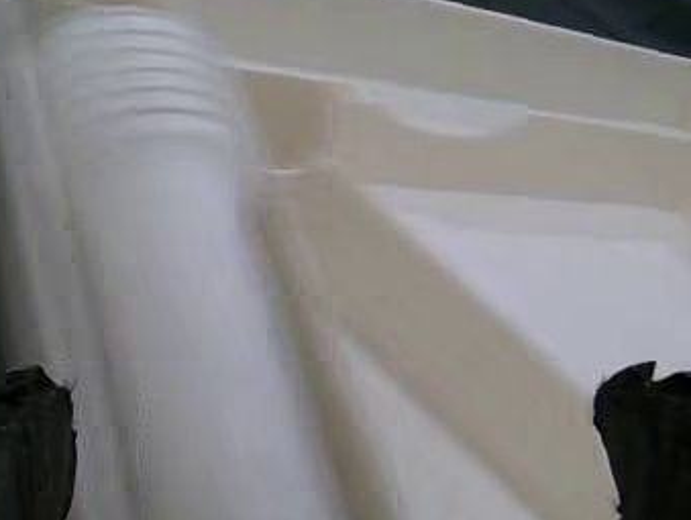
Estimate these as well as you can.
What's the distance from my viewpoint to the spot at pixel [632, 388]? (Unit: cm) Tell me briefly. Roughly 10.1 cm from the viewpoint.
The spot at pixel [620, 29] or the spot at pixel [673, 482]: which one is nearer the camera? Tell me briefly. Looks like the spot at pixel [673, 482].
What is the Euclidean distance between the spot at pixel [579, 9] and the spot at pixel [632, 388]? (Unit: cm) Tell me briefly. 34.3 cm or so.
